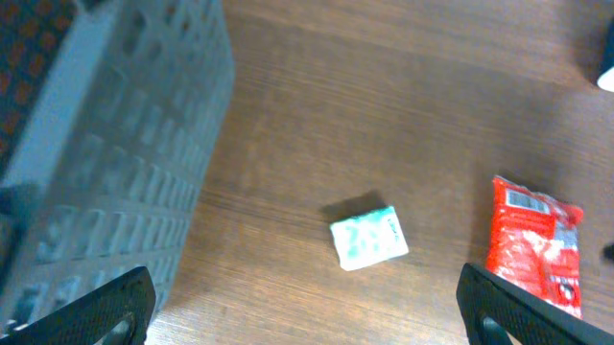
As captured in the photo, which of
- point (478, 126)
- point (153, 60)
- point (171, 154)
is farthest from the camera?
point (478, 126)

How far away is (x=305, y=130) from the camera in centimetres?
40.1

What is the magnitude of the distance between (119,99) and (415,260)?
0.34 m

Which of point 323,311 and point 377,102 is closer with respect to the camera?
point 323,311

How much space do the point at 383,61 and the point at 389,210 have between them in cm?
20.4

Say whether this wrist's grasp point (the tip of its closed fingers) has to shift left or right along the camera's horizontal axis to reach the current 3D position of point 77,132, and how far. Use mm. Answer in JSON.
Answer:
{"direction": "left", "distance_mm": 89}

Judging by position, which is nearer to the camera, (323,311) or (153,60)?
(153,60)

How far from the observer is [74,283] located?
0.15m

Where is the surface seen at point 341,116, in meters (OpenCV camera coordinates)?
(0.043, -0.074, 0.404)

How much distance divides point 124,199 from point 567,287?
426 millimetres

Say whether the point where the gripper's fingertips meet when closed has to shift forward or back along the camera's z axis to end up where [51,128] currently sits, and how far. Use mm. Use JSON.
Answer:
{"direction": "forward", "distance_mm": 18}

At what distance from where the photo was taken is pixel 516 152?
38.9 centimetres

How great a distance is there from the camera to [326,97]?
1.344 ft

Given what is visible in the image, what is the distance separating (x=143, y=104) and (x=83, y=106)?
68 millimetres

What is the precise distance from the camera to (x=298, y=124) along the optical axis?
1.321ft

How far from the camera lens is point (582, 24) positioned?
16.79 inches

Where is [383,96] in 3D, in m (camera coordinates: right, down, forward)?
(0.099, -0.101, 0.409)

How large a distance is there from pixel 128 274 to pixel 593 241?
481 mm

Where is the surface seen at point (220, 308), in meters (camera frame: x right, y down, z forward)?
(-0.101, 0.156, 0.357)

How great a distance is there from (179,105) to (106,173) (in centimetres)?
10.0

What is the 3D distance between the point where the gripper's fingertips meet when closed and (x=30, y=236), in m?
0.10

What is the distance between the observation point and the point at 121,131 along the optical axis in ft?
0.54

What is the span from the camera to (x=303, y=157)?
39.3 cm

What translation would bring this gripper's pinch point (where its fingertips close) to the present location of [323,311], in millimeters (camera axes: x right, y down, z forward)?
(19, 125, 260)

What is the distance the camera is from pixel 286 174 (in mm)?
389

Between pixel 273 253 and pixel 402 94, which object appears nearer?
pixel 273 253

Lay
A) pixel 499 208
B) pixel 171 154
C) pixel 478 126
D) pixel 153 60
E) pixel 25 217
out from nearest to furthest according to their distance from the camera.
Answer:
pixel 25 217 < pixel 153 60 < pixel 171 154 < pixel 499 208 < pixel 478 126
